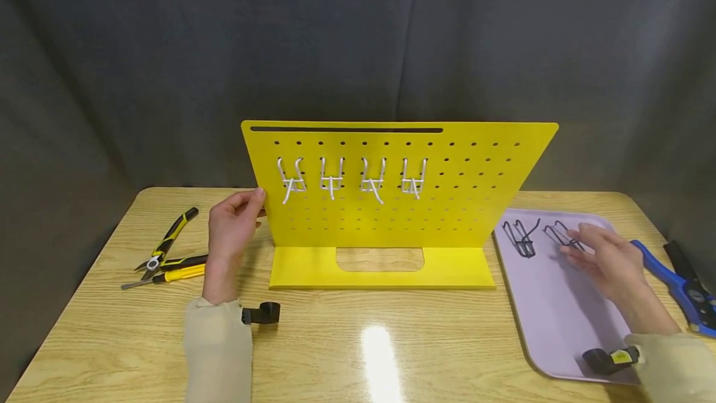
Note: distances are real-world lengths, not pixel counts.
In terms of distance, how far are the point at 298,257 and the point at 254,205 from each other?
0.15m

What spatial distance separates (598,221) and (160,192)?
834 mm

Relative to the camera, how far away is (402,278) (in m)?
0.49

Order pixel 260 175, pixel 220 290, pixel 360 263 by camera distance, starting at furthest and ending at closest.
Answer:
1. pixel 360 263
2. pixel 260 175
3. pixel 220 290

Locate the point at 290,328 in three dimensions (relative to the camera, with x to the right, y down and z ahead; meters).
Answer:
(-0.096, 0.201, 0.432)

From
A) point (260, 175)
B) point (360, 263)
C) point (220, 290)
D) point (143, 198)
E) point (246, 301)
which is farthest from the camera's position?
point (143, 198)

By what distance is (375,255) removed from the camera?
0.52 m

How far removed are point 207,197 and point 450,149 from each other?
0.47 m

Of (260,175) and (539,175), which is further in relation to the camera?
(539,175)

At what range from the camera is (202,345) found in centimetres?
31.4

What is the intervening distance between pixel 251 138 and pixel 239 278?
0.860ft

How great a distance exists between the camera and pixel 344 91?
0.43 m

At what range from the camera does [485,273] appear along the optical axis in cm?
50.1

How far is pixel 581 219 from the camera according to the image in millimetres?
576

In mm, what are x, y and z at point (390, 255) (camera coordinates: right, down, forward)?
(55, 100, 516)

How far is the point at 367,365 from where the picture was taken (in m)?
0.40

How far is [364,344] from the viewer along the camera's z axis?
1.382 feet

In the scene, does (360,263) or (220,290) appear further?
(360,263)

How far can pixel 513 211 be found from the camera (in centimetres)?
58.2

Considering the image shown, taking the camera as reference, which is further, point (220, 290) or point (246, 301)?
point (246, 301)

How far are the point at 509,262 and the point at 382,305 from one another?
0.749ft

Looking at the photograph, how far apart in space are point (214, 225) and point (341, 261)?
214 millimetres

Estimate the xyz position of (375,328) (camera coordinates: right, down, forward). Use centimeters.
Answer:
(2.5, 19.9, 43.6)
